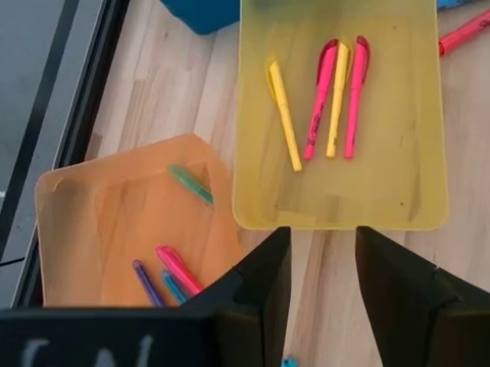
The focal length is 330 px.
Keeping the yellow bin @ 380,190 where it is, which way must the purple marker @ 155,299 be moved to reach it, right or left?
Right

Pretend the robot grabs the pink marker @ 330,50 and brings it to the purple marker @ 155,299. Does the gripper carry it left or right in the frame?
Left

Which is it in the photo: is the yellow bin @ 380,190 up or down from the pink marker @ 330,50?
Down

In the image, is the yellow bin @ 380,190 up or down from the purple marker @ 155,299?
Up

